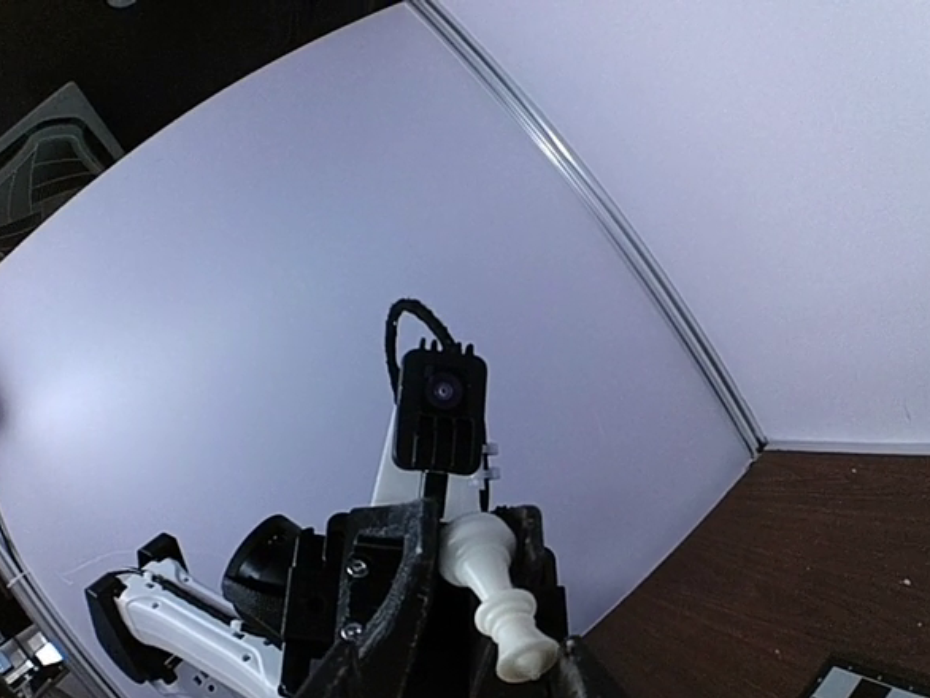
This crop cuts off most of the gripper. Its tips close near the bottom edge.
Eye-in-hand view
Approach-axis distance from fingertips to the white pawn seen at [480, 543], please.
2.6 cm
